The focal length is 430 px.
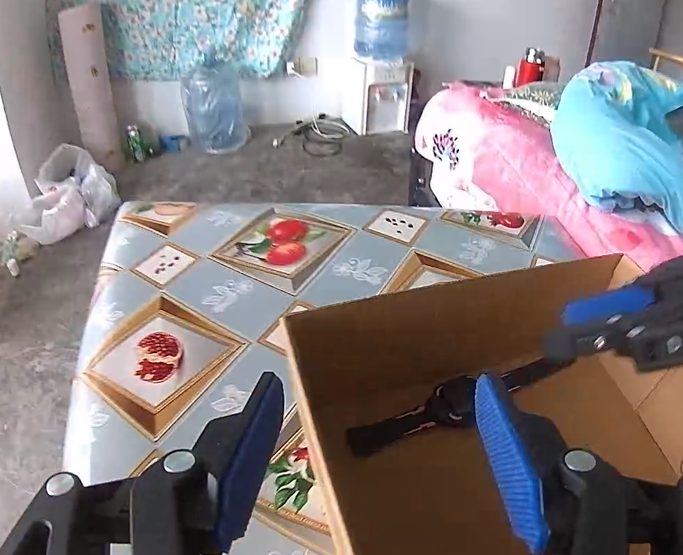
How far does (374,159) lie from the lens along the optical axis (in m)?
1.81

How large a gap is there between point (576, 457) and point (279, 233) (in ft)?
1.58

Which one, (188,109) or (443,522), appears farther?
(188,109)

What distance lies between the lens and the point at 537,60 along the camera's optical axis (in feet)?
3.58

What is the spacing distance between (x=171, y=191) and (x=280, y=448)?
5.001 ft

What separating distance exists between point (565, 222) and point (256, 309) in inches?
17.32

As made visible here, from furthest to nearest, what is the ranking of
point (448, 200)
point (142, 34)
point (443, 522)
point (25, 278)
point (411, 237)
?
point (142, 34), point (25, 278), point (448, 200), point (411, 237), point (443, 522)

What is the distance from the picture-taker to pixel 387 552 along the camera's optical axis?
0.25 meters

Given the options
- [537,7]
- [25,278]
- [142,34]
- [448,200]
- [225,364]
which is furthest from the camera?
[537,7]

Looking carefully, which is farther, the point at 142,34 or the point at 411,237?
the point at 142,34

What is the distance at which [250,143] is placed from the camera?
75.98 inches

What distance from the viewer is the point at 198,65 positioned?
1.70 meters

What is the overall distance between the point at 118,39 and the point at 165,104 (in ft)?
1.39

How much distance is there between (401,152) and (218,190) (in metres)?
0.84

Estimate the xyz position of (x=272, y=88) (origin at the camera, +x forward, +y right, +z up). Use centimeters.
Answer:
(195.2, -36.1, 93.9)

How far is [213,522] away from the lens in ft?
0.22

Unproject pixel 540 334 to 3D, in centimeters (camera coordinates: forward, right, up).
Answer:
(36.0, 18.4, -5.3)

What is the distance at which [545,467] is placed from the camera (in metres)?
0.08

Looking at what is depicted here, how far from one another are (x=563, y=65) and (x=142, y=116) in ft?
7.84

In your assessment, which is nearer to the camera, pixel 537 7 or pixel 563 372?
pixel 563 372

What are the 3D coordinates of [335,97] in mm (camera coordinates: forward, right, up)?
(2065, -43, 930)

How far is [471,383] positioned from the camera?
341 mm

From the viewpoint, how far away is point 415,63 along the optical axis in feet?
6.55
